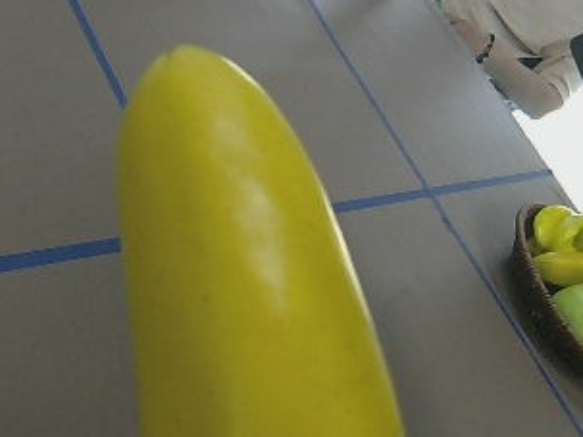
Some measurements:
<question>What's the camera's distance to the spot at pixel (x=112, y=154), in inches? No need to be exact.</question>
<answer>About 25 inches from the camera.</answer>
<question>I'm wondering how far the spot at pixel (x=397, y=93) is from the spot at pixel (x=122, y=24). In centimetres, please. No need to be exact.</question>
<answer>Close to 43 centimetres.</answer>
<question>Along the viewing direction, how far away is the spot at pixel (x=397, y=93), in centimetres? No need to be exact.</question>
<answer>106 centimetres from the camera.</answer>
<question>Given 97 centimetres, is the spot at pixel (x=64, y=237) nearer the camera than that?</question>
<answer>Yes.</answer>
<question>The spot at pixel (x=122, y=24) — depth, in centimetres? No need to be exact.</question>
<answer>Looks like 73 centimetres.</answer>
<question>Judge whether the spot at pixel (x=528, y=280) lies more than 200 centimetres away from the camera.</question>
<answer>No.</answer>
